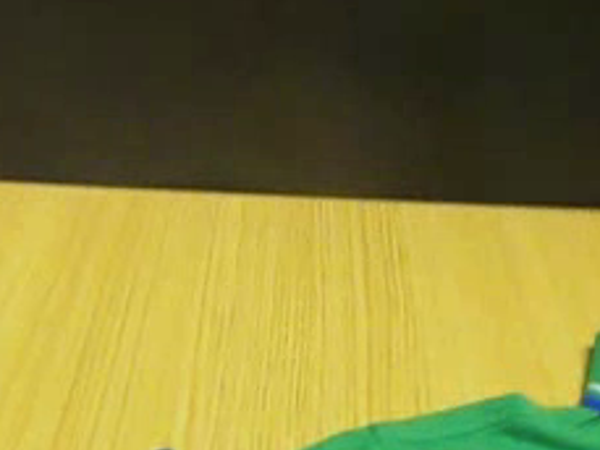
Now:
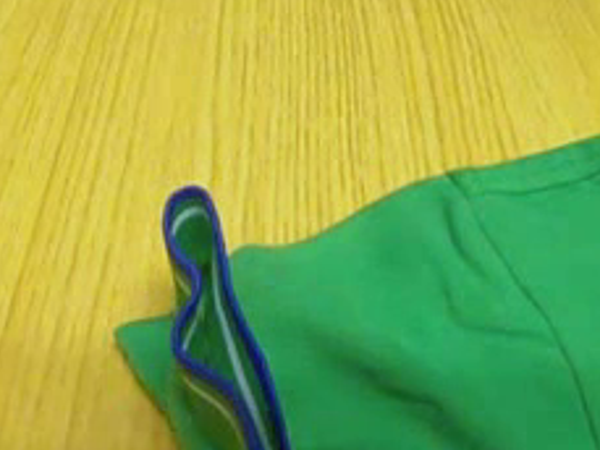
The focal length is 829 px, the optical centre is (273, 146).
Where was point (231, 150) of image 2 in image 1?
[205, 397]
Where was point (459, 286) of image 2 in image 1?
out of view
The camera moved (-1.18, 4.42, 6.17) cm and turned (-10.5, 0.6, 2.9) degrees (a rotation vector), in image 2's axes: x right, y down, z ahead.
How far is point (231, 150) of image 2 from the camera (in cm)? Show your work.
Match in image 1: (205, 397)
Lens distortion: too large to triangulate
Depth by eye: about 20.6 cm
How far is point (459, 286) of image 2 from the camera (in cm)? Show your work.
Match in image 1: out of view, so can't triangulate
Depth by eye: about 16.8 cm
